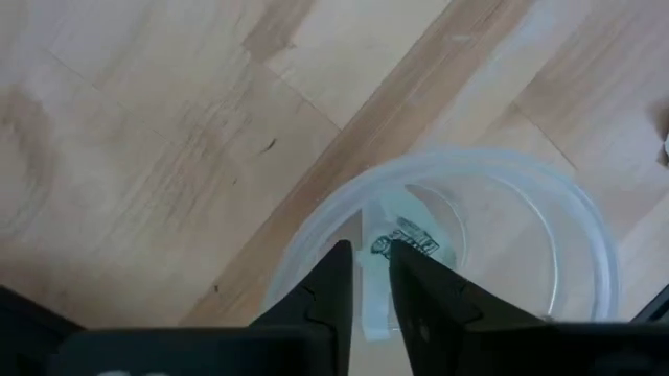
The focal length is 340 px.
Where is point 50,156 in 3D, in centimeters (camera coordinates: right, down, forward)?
(-10.1, -1.3, 11.8)

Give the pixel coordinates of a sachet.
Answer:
[412,242]

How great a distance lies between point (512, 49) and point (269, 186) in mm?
112

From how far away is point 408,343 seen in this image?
89 mm

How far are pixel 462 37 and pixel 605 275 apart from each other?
0.467ft

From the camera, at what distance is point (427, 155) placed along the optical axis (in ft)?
0.460

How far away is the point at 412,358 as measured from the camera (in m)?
0.086

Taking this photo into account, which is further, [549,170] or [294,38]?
[549,170]

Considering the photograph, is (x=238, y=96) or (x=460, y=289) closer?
(x=460, y=289)

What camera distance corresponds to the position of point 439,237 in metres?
0.146

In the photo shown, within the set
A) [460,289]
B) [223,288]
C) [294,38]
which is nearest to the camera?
[460,289]

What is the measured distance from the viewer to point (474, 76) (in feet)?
0.444

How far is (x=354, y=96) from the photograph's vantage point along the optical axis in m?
0.130

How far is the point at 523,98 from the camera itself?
141mm

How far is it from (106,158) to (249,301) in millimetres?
79

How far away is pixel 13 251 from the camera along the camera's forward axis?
0.124 meters

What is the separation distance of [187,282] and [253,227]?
3.6cm

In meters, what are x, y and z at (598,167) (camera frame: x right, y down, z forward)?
(0.122, -0.011, 0.156)
